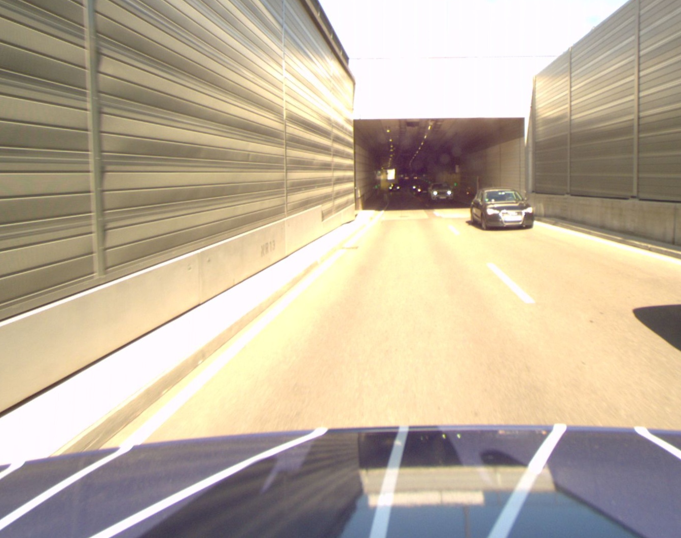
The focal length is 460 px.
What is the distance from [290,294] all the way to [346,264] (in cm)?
279

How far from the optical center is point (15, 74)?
3307mm

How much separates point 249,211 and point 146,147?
3104mm

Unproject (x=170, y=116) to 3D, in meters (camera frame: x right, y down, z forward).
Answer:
(-1.86, -1.71, 5.26)

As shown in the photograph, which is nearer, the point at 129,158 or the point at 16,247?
the point at 16,247

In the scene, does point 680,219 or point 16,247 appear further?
point 680,219

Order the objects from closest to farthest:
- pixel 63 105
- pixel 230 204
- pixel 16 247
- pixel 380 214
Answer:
pixel 16 247, pixel 63 105, pixel 230 204, pixel 380 214

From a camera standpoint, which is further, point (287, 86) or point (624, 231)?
point (624, 231)

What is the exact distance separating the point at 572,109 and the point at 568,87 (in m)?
0.97

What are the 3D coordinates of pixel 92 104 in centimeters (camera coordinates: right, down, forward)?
(-206, -141, 407)

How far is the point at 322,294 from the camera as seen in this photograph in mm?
7820

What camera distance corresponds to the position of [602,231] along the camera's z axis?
12361 mm

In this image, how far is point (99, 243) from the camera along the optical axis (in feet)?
14.2

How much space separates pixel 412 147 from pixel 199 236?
3969 cm

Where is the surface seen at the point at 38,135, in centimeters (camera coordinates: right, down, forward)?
(-214, -99, 356)

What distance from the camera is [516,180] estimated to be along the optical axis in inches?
874

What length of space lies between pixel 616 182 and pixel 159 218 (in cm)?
1159

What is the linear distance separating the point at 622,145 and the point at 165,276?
11421 millimetres

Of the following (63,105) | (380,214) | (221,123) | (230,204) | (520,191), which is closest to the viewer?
(63,105)

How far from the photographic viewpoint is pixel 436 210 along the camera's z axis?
27.7 metres

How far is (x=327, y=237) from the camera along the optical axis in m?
14.8

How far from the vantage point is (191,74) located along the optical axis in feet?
18.6

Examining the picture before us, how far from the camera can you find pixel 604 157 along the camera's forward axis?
12.2 metres
